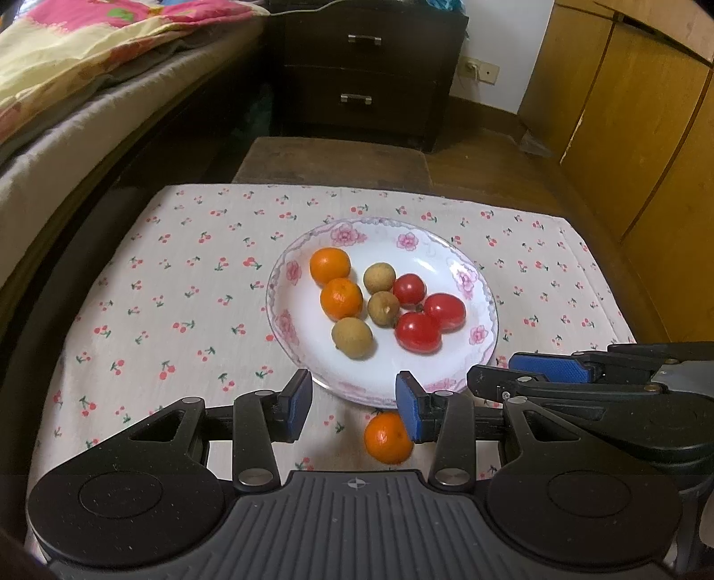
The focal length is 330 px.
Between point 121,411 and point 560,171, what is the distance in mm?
1285

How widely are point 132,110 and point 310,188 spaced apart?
24.9 centimetres

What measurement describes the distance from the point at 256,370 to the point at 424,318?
0.133m

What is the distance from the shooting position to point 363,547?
0.043 metres

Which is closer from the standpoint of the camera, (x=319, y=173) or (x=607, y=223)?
(x=319, y=173)

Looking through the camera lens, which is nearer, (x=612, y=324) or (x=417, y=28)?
(x=612, y=324)

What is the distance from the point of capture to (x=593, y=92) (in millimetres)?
698

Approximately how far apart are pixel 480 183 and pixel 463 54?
62.2 centimetres

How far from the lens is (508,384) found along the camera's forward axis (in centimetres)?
15.5

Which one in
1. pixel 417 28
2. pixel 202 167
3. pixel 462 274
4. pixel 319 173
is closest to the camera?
pixel 462 274

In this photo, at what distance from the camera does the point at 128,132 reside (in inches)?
11.37

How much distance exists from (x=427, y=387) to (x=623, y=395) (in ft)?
0.488

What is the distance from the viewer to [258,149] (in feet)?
1.504

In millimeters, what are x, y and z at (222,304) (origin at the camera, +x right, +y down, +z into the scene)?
(-115, 2, 271)

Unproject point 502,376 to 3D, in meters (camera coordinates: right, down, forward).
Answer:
(0.077, 0.039, 0.160)

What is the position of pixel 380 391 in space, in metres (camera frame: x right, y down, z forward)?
(0.017, 0.063, 0.228)

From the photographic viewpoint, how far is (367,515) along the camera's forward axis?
0.167 ft

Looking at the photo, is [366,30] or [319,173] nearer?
[319,173]

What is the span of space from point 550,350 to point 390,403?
18.6cm

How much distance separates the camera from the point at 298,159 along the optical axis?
0.449 meters

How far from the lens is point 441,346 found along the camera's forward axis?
26.5 cm

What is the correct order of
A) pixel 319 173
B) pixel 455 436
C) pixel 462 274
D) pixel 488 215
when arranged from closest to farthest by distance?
1. pixel 455 436
2. pixel 462 274
3. pixel 488 215
4. pixel 319 173

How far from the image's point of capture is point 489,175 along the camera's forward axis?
3.334 feet
